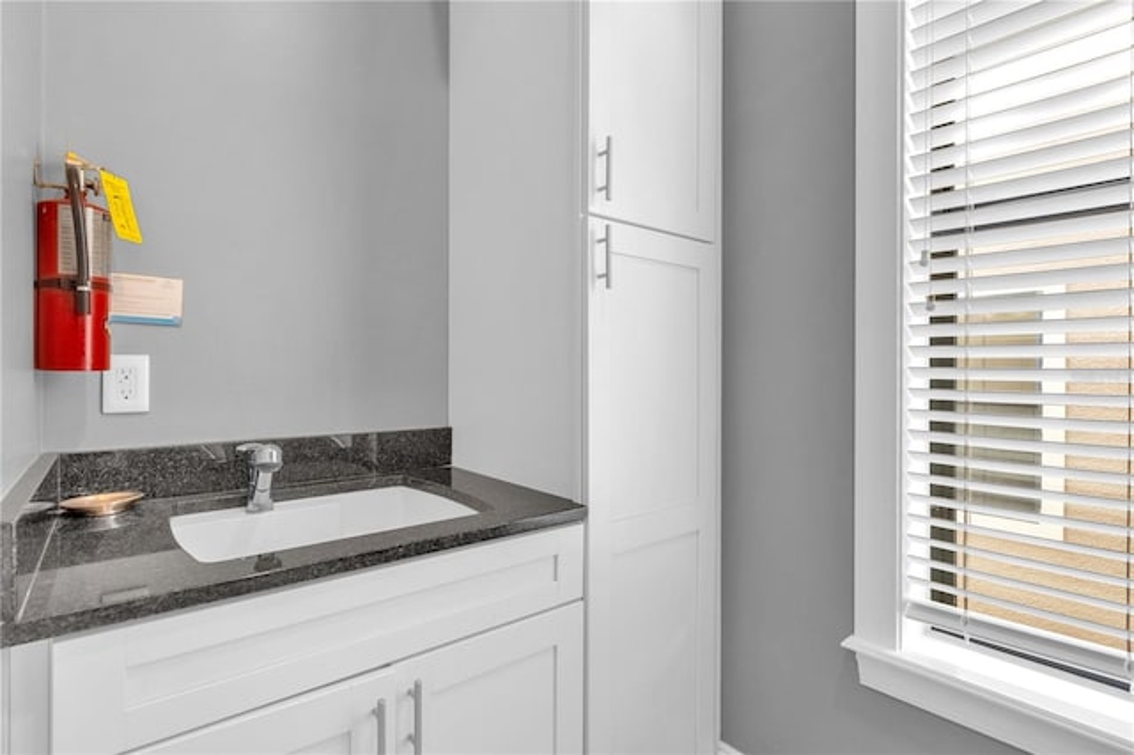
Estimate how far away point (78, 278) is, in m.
1.079
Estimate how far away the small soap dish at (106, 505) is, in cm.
112.9
